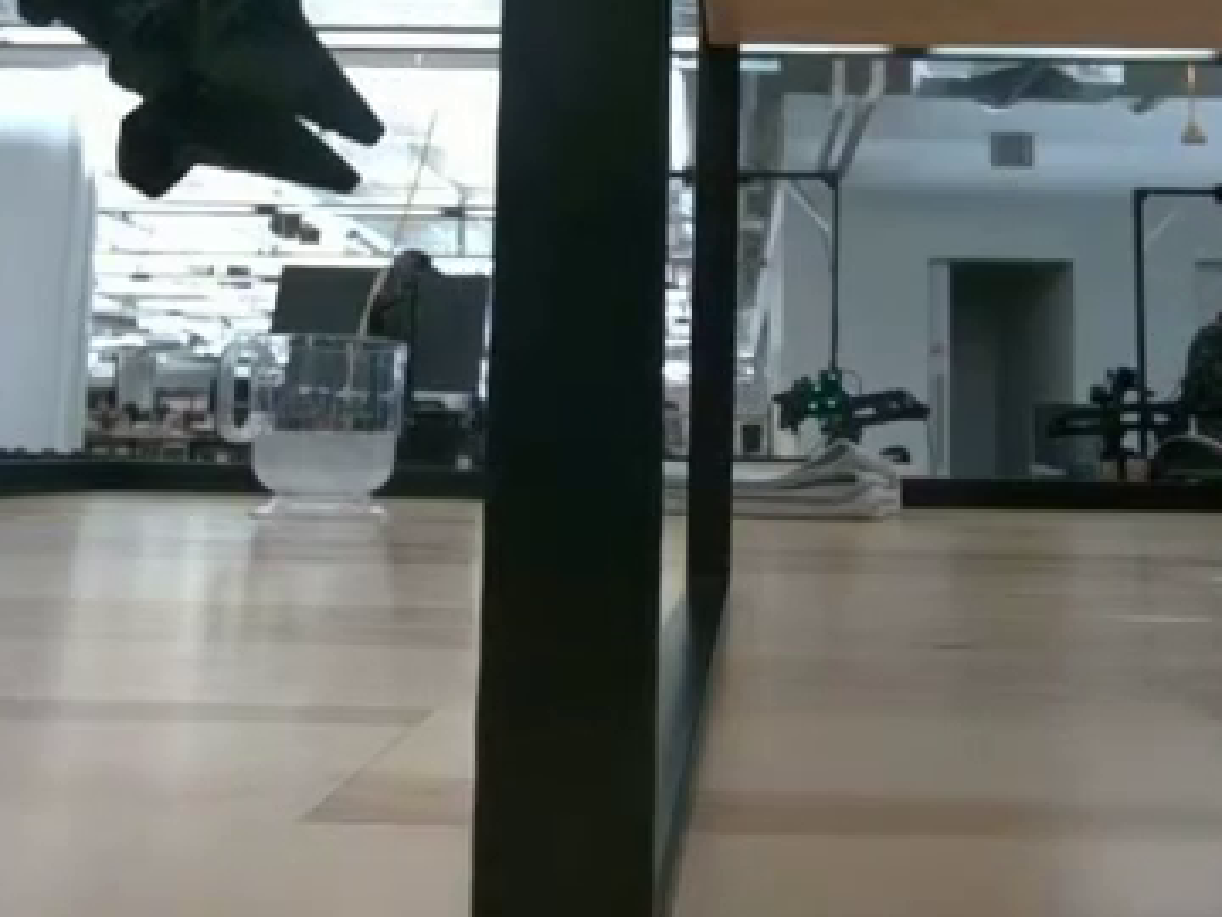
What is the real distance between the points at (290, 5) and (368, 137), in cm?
6.1
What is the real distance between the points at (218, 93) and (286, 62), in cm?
6.7
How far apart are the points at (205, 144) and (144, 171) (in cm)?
5.0
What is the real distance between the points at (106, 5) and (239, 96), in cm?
6.9
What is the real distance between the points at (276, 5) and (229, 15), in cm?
3.2
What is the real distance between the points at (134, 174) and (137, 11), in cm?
10.3
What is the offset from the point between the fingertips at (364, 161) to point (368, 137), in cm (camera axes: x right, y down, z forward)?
0.8, -0.7, -2.1
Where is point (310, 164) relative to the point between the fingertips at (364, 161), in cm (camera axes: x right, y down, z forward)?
-2.7, 0.0, 0.7
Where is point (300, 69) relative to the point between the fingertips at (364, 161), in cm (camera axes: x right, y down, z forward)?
-1.5, -3.2, -3.5
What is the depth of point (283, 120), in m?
0.503
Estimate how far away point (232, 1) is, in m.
0.426
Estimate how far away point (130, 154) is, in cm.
50.3
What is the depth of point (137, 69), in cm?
46.4
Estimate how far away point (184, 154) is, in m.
0.489
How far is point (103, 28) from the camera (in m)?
0.446
